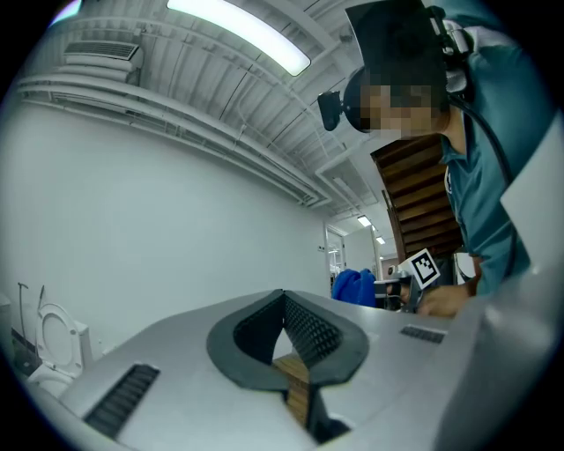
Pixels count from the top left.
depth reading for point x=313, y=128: 1.40 m
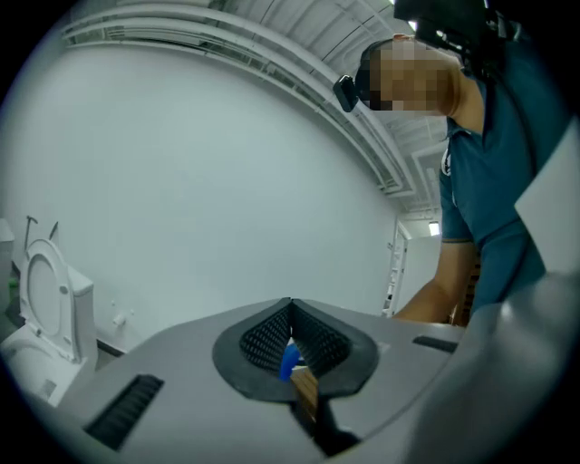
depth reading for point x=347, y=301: 1.31 m
